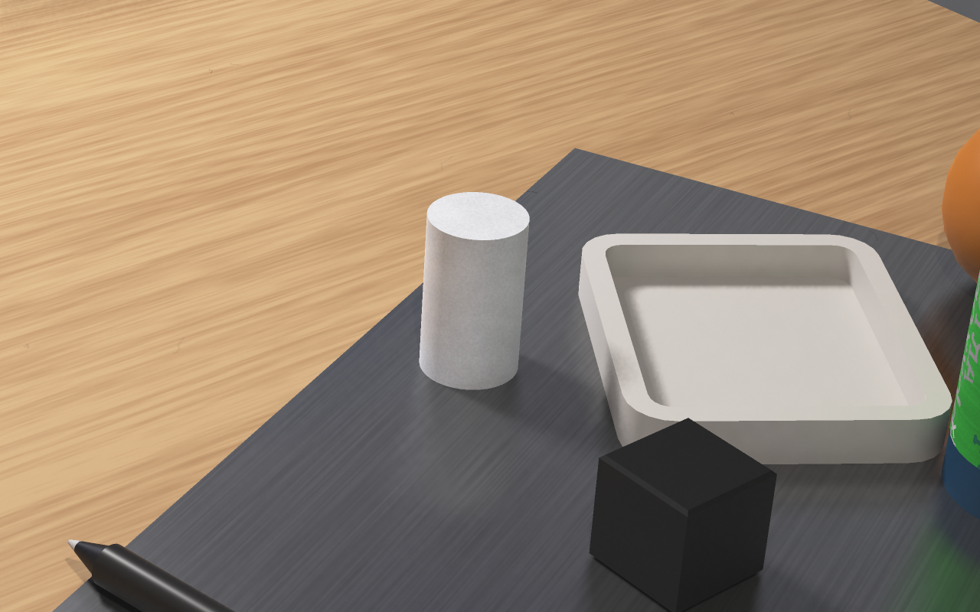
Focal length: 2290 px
**How far from the tray at (762,346) is the cylinder at (473,290)? Round it. Answer in a sentence.**
Measured in 3D, the distance from the cylinder at (473,290) to the tray at (762,346) is 10 centimeters.

**How wide does the cylinder measure? Round it. Answer in a sentence.**
In reality, the cylinder is 3 centimeters wide.

**Which of the two, the cube or the tray, is further from the camera? Answer in a sentence.**
As for the cube and the tray, the farther away is the tray.

**Estimate the actual length of the cylinder. Round it. Answer in a sentence.**
The estimate for the length of the cylinder is 6 centimeters.

